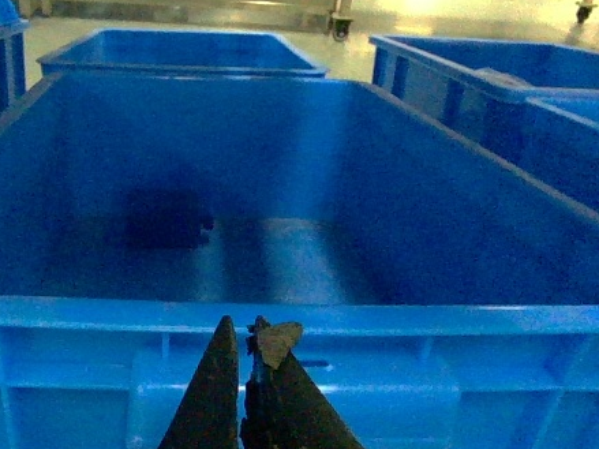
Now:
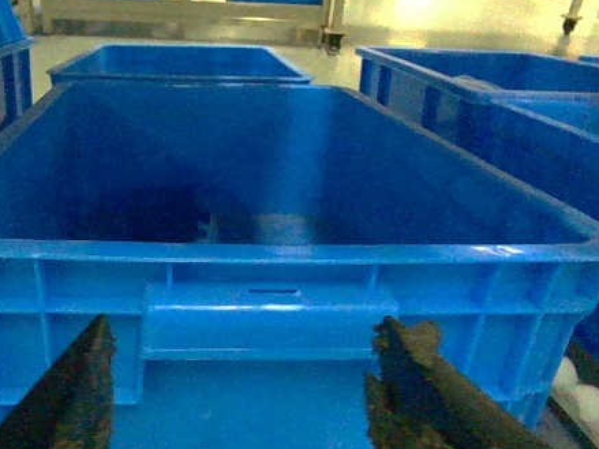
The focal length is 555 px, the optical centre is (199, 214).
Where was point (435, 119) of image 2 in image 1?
[458, 115]
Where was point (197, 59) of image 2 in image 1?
[200, 46]
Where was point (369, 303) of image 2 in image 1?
[422, 383]
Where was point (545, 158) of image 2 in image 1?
[589, 167]
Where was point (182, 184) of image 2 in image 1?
[183, 185]
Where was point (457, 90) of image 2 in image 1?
[484, 86]
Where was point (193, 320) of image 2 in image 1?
hidden
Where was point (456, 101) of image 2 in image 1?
[481, 97]
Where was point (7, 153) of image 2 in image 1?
out of view
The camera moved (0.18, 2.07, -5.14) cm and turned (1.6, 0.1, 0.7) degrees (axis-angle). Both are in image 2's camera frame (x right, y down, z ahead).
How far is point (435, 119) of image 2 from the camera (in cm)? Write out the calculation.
In image 1: (458, 115)
Lens distortion: small
Without the rotation = (458, 115) rotated by (-1.6, -0.1, -0.7) degrees = (454, 128)
Parallax in x = 454 − 435 = 19 px
Pixels from centre = 454 − 199 = 255 px
Depth = (focal length × move right − pixels from centre × move ahead) / parallax = (555 × 0.18 − 255 × (-5.14)) / 19 = (99.9 − (-1310.7)) / 19 = 1410.6 / 19 = 74.2 cm
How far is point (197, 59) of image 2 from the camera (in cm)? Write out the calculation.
In image 1: (200, 46)
Lens distortion: small
Without the rotation = (200, 46) rotated by (-1.6, -0.1, -0.7) degrees = (197, 63)
Parallax in y = 63 − 59 = 4 px, too small to triangulate
Depth ≈ 103.3 cm
